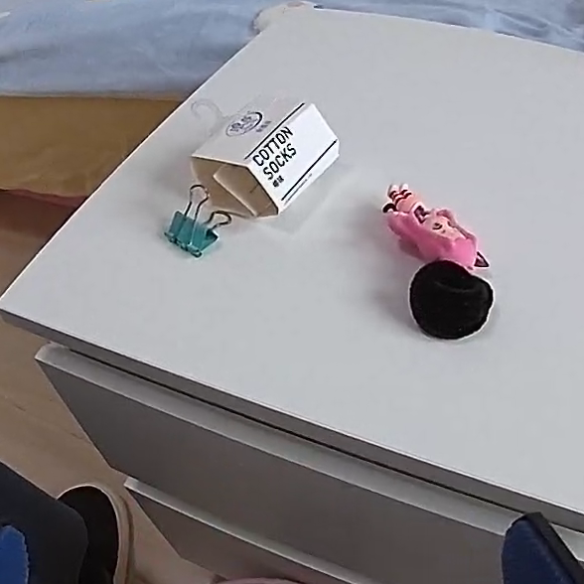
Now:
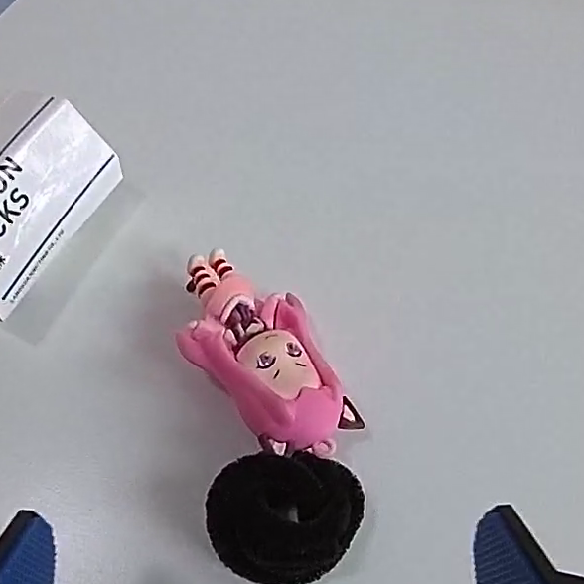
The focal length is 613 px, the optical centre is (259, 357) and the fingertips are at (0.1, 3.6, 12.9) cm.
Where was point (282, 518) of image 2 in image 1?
[450, 290]
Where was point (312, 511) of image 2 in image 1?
[467, 287]
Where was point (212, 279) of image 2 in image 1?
[401, 197]
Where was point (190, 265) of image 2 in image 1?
[388, 191]
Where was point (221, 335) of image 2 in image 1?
[411, 217]
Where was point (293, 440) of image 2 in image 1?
[453, 260]
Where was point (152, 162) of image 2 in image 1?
[353, 152]
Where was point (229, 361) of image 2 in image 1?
[418, 225]
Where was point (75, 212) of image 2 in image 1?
[317, 165]
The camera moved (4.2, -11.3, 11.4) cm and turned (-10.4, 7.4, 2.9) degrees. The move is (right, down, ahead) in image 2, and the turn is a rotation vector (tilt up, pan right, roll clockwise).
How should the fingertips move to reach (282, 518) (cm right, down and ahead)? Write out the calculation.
Match in image 1: (450, 290)
Lens distortion: small
Corrected for the turn = (450, 290) rotated by (10.4, -7.4, -2.9) degrees = (365, 170)
Parallax in y = 170 - 518 = -348 px
Pixels from centre = 170 - 357 = -187 px
Depth = (focal length · move down - pixels from centre · move ahead) / parallax = (613 · (-11.3) - (-187) · 11.4) / (-348) = (-6926.9 - (-2131.8)) / (-348) = -4795.1 / (-348) = 13.8 cm
Right of the camera = (x - centre x) · depth / focal length = (282 - 259) · 13.8 / 613 = 0.5 cm
Down from the camera = (y - centre y) · depth / focal length = (518 - 357) · 13.8 / 613 = 3.6 cm
From the fingertips = (right, down, depth) - fingertips = (0.5, 3.6, 13.8) - (0.1, 3.6, 12.9) = (0.4, 0.0, 0.9) cm
Would closing now pinch that exact spot? maybe
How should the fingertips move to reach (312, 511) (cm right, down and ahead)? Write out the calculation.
Match in image 1: (467, 287)
Lens distortion: small
Corrected for the turn = (467, 287) rotated by (10.4, -7.4, -2.9) degrees = (381, 166)
Parallax in y = 166 - 511 = -345 px
Pixels from centre = 166 - 357 = -191 px
Depth = (focal length · move down - pixels from centre · move ahead) / parallax = (613 · (-11.3) - (-191) · 11.4) / (-345) = (-6926.9 - (-2177.4)) / (-345) = -4749.5 / (-345) = 13.8 cm
Right of the camera = (x - centre x) · depth / focal length = (312 - 259) · 13.8 / 613 = 1.2 cm
Down from the camera = (y - centre y) · depth / focal length = (511 - 357) · 13.8 / 613 = 3.5 cm
From the fingertips = (right, down, depth) - fingertips = (1.2, 3.5, 13.8) - (0.1, 3.6, 12.9) = (1.1, -0.1, 0.9) cm
Would closing now pinch that exact spot? maybe
